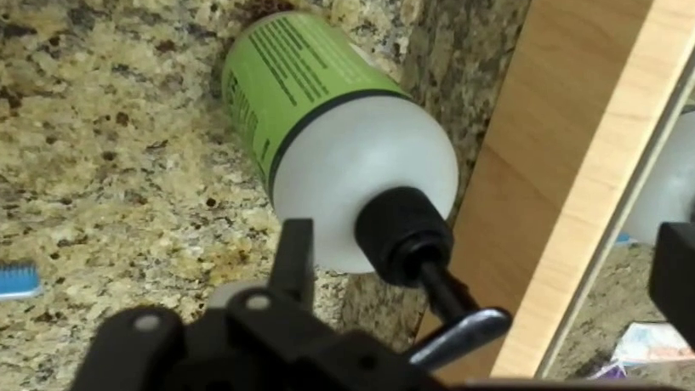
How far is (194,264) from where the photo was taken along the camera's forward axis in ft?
1.14

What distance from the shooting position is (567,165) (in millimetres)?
218

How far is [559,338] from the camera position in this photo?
0.812 ft

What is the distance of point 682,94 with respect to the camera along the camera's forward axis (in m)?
0.19

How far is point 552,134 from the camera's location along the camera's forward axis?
22.4cm

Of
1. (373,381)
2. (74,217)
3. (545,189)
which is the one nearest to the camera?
(373,381)

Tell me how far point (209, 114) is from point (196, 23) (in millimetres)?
45

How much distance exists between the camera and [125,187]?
30.7 cm

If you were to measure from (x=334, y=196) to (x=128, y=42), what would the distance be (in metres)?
0.13

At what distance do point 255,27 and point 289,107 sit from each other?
0.07m

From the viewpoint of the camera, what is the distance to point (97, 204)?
308mm

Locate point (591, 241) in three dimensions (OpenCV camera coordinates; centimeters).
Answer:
(8.8, 1.7, 22.2)

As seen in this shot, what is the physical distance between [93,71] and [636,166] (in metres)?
0.22

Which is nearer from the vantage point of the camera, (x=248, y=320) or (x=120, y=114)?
(x=248, y=320)

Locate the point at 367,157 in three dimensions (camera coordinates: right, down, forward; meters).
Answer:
(0.006, -0.012, 0.197)

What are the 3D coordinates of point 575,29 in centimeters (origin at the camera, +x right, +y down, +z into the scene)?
(7.9, -5.8, 21.1)

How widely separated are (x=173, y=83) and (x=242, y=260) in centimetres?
11.6

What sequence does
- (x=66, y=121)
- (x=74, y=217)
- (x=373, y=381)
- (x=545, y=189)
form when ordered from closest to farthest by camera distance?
(x=373, y=381)
(x=545, y=189)
(x=66, y=121)
(x=74, y=217)

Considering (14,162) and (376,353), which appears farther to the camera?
(14,162)

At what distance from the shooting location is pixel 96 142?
289 millimetres

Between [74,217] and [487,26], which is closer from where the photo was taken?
[487,26]

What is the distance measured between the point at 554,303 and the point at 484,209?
49 mm

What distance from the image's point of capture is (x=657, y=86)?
19.1 cm
